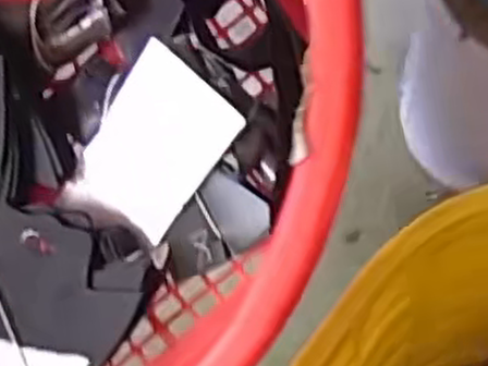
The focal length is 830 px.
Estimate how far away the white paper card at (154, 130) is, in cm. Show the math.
Edges: (167, 46), (67, 204)
Actual span ≈ 14.7 cm
Span in pixels = √((167 - 67)² + (204 - 46)²) = 187 px
Distance = focal length · actual span / span in pixels = 830 · 14.7 / 187 = 65.2 cm
